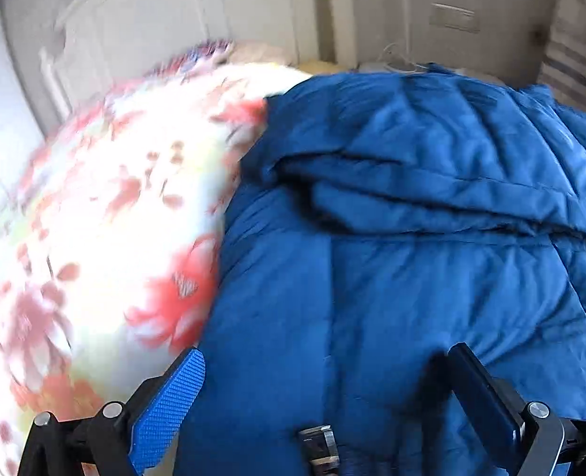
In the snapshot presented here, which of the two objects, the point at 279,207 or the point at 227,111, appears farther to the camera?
the point at 227,111

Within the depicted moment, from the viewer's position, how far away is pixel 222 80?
0.309 metres

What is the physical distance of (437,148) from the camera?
0.125 meters

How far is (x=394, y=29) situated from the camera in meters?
0.747

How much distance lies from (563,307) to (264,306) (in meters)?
0.133

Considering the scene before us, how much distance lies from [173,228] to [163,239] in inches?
0.40

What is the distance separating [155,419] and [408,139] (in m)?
0.154

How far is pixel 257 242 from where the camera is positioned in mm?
139

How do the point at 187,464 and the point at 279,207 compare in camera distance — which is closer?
the point at 187,464

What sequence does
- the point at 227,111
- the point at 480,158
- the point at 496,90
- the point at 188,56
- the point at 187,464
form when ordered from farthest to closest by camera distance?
the point at 188,56 > the point at 227,111 > the point at 496,90 > the point at 480,158 > the point at 187,464

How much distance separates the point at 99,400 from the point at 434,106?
0.243 m

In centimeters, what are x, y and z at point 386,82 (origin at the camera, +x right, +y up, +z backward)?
(6.0, 10.8, -17.1)

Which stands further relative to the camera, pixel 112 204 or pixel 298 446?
pixel 112 204

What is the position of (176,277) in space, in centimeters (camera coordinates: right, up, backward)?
(-6.5, -2.1, -15.3)

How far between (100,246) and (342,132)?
153 millimetres

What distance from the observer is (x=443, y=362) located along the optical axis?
9.2cm

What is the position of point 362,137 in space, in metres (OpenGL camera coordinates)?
(0.033, 0.050, -0.135)

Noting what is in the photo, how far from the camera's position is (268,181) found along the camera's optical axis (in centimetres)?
16.0

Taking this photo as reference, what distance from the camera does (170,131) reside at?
234 millimetres

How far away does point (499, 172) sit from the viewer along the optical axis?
0.378 feet

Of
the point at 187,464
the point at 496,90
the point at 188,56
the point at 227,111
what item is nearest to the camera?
the point at 187,464

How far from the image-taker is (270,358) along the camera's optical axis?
0.345 feet

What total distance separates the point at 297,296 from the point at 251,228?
47 millimetres
